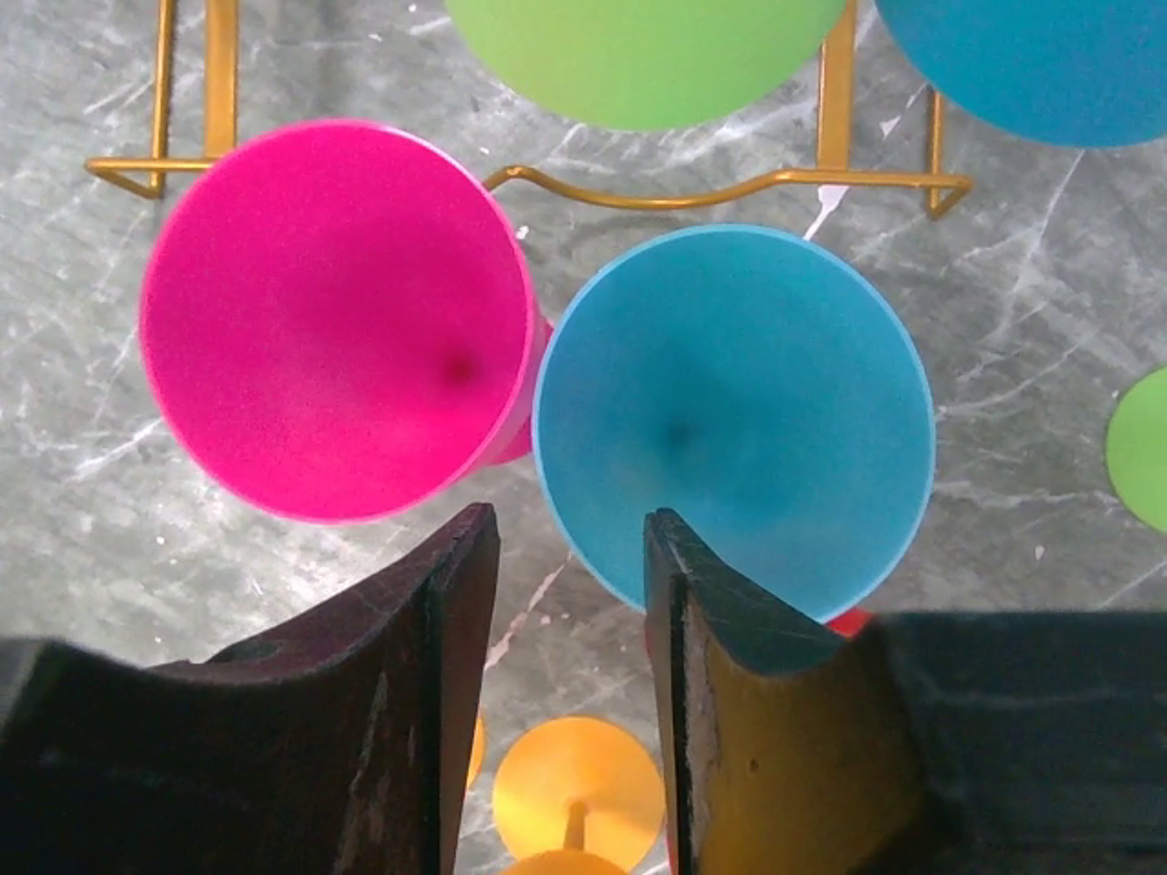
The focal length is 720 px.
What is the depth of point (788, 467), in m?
0.21
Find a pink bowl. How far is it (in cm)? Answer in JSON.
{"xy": [347, 332], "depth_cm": 21.6}
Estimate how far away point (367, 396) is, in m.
0.22
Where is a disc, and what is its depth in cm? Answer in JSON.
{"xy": [1136, 436], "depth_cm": 30.2}
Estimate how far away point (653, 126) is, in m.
0.13
